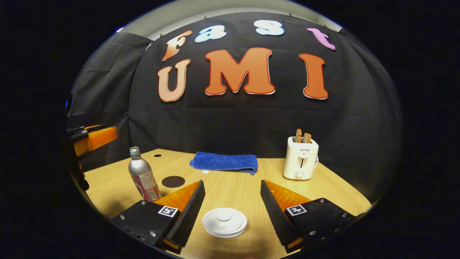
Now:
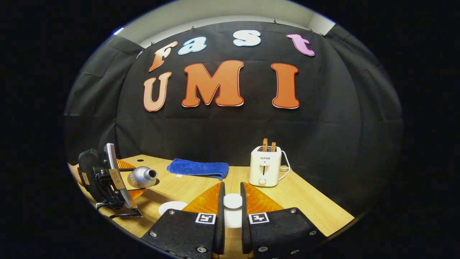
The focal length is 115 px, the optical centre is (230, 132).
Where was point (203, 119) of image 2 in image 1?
[230, 108]
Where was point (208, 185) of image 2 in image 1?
[242, 182]
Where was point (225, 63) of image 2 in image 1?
[252, 50]
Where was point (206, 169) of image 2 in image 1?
[235, 163]
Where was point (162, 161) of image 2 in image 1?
[182, 155]
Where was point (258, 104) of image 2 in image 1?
[289, 94]
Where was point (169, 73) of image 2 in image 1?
[188, 61]
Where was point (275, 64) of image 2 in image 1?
[302, 54]
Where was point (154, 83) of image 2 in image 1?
[170, 72]
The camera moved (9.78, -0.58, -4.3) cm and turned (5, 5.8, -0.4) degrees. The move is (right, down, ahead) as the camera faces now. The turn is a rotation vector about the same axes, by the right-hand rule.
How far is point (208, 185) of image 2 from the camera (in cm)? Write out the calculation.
Same point in image 1: (242, 182)
Lens distortion: too large to triangulate
Depth by eye ≈ 44.6 cm
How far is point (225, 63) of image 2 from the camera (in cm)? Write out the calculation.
Same point in image 1: (252, 50)
Lens distortion: too large to triangulate
Depth by eye ≈ 56.8 cm
